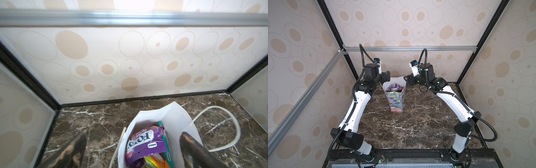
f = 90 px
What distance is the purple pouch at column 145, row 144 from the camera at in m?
0.246 meters

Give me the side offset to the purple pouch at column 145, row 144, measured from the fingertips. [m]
right: 0.032 meters

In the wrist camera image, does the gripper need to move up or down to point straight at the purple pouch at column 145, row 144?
down

